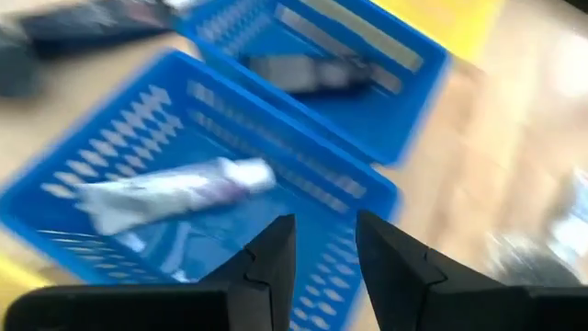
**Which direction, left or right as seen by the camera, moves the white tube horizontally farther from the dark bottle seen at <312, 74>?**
Left

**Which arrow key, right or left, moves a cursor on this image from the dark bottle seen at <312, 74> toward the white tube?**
Left

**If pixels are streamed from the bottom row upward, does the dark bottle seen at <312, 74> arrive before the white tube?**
No

